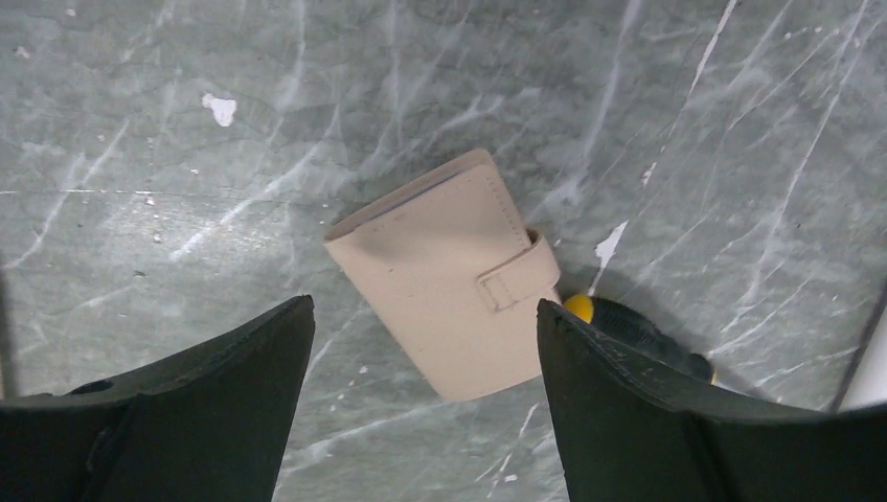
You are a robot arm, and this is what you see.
[request] Please find the distance between the card holder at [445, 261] and the gripper's fingertips. In cm, please. Roughly is fine. Format: JSON
[reply] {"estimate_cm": 4}
